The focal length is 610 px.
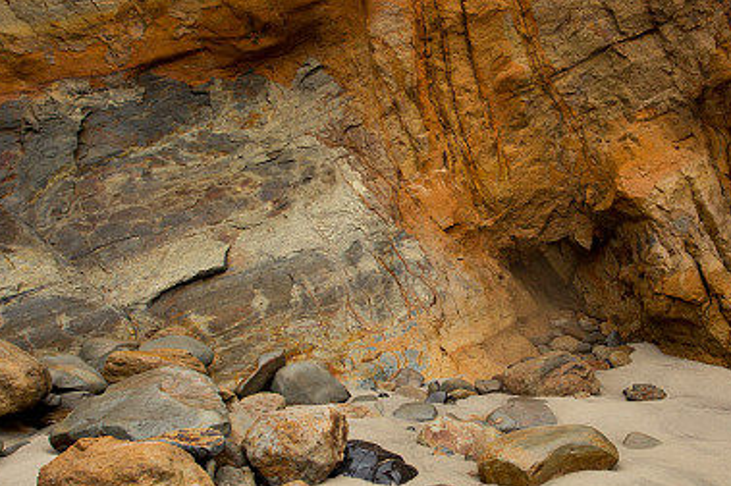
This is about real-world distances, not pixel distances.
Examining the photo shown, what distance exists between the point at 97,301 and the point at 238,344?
1350 millimetres

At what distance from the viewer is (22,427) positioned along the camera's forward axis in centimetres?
448

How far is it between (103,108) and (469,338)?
14.7ft

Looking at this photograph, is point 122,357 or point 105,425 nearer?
point 105,425

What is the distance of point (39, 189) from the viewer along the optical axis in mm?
6731

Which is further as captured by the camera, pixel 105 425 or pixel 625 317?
pixel 625 317

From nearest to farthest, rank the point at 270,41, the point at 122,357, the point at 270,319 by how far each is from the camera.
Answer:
1. the point at 122,357
2. the point at 270,319
3. the point at 270,41

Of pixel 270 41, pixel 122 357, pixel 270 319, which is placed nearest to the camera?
pixel 122 357

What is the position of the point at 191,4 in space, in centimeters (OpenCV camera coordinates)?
(-172, -252, 701)

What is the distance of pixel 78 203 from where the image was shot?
22.0 feet

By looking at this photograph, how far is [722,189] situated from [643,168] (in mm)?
760

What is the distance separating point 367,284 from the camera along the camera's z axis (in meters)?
6.21

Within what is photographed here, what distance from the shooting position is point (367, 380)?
18.0 ft

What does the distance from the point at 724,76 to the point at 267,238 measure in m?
4.66

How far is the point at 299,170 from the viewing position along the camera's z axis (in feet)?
22.4

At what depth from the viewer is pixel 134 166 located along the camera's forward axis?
6883mm

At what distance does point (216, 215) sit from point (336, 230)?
3.96 ft

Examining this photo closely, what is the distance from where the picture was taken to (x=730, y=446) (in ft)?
10.8

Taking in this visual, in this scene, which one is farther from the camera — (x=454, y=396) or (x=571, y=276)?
(x=571, y=276)

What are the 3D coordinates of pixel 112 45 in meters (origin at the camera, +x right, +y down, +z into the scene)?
(-2.51, -2.06, 7.07)

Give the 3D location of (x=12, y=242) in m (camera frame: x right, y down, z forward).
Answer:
(-3.16, 0.00, 6.47)

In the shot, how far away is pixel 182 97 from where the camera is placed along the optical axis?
7.19 metres

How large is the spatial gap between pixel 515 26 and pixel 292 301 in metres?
3.62
